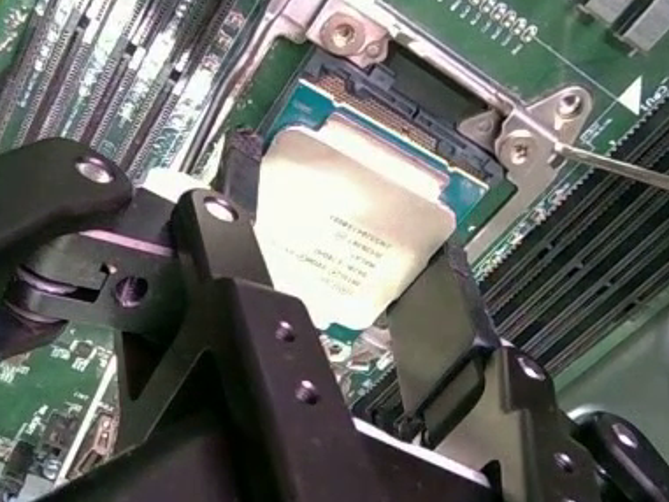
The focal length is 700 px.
(1) Which is more close to camera, the cpu at pixel x=350, y=222 or the spot at x=188, y=497?
Solution: the spot at x=188, y=497
(2) distance camera the spot at x=582, y=383
No need to be exact.
Solution: 201 millimeters
(3) Camera distance of the spot at x=432, y=329? No need to be exact.
Solution: 140 millimeters
(4) Depth reading at the spot at x=71, y=265? No need to be exact.
Solution: 99 millimeters
(5) The spot at x=531, y=276 vs the spot at x=439, y=480: is the first one nearer the camera?
Solution: no
(6) Measure the cpu at pixel x=350, y=222 to the spot at x=188, y=497, straight line. No need to be exact.
Solution: 91 millimeters
(7) Depth of the spot at x=208, y=250 from the viewer? No need to be exact.
Solution: 99 millimeters
